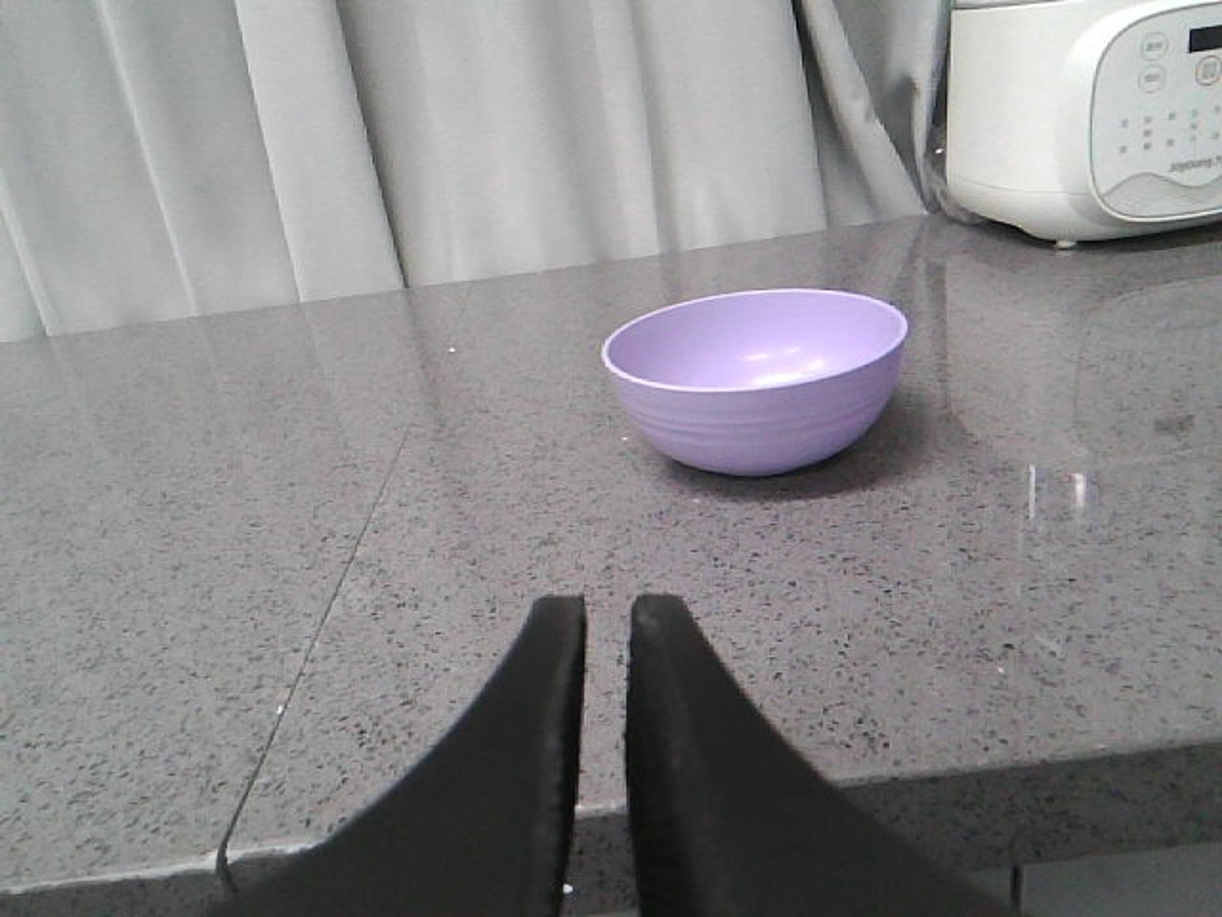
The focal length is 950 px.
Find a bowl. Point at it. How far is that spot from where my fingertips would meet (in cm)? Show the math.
Where the fingertips would meet: at (609, 664), depth ≈ 12.0 cm
Bowl: at (736, 415), depth ≈ 36.9 cm
Ahead = object depth − fingertip depth = 36.9 − 12.0 = 24.9 cm
Right of the fingertips ≈ 5.0 cm
Down from the fingertips ≈ -3.5 cm
Distance = √(ahead² + right² + down²) = √(24.9² + 5.0² + (-3.5)²) = 25.6 cm
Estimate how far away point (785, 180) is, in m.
0.825
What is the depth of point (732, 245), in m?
0.833
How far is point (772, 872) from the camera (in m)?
0.064
